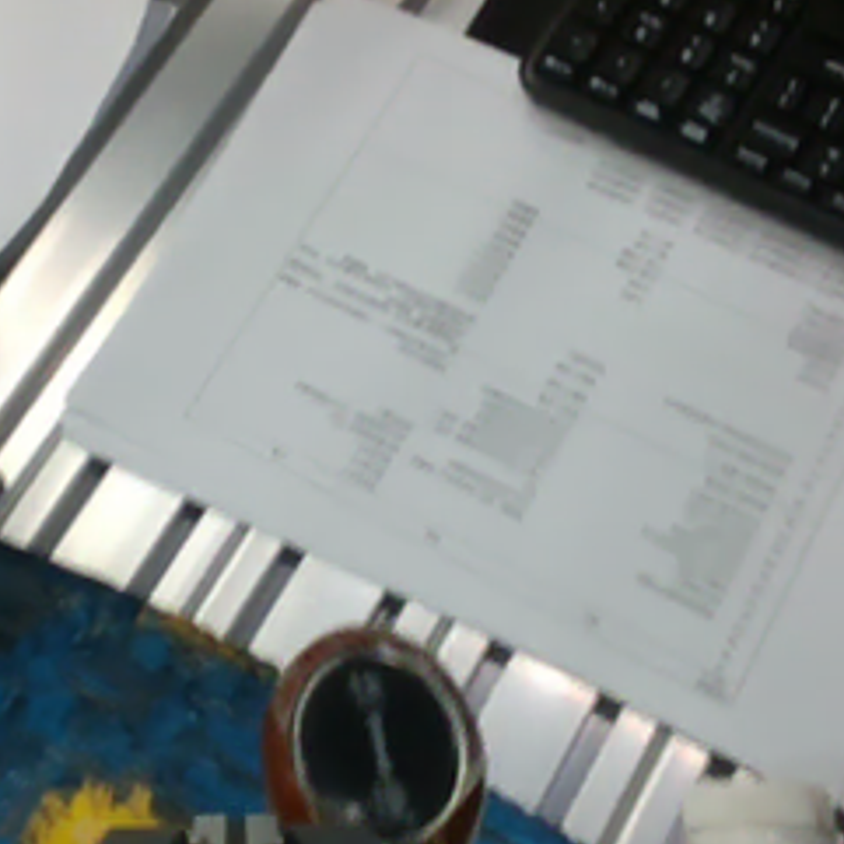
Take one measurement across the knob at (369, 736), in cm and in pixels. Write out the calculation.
Physical span ≈ 3.9 cm
Opposite edges: (266, 710), (483, 766)
Span in the image = sqrt((483 - 266)^2 + (766 - 710)^2) = 224 px
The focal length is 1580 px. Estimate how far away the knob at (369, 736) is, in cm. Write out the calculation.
Distance = focal length * physical span / span in the image = 1580 * 3.9 / 224 = 27.5 cm
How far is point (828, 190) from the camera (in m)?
0.570
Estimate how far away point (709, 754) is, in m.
0.519
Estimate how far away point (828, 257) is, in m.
0.582
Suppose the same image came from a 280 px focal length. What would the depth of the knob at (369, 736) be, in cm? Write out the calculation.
Distance = focal length * physical span / span in the image = 280 * 3.9 / 224 = 4.9 cm
